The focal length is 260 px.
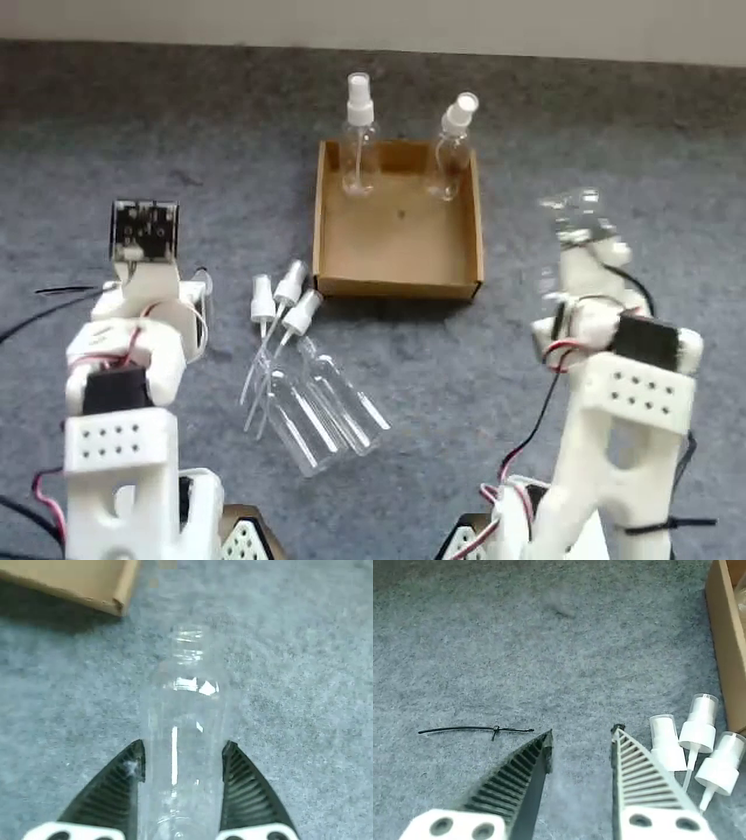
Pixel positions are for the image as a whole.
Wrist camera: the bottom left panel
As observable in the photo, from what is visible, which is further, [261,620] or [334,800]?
[334,800]

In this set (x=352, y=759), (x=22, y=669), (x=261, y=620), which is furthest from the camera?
(x=352, y=759)

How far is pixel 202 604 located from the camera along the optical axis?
0.676 ft

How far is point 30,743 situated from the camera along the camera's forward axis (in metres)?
0.192

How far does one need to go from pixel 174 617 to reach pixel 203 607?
2.5cm

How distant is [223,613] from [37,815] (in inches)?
8.26

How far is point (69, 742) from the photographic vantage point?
19.7 cm

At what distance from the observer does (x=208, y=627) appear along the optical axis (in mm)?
208

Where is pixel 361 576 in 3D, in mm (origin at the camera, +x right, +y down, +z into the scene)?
(148, -108, 229)

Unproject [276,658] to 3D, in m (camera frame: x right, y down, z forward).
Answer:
(0.070, -0.036, 0.219)

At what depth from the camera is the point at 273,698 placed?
0.723 feet

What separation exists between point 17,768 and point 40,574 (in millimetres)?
140

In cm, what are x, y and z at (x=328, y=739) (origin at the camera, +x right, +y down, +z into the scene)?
(11.9, 3.4, 23.1)

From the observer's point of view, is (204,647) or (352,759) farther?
(352,759)

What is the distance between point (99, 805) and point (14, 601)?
17.2cm

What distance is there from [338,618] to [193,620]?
127 mm

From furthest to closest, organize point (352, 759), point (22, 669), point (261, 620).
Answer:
1. point (352, 759)
2. point (261, 620)
3. point (22, 669)

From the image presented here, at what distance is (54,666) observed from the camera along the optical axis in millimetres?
191

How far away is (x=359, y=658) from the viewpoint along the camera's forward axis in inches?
9.18

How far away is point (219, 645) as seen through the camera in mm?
210

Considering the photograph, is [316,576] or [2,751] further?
[316,576]

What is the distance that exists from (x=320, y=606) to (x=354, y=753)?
13.3cm

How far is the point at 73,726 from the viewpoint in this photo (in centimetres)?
19.6
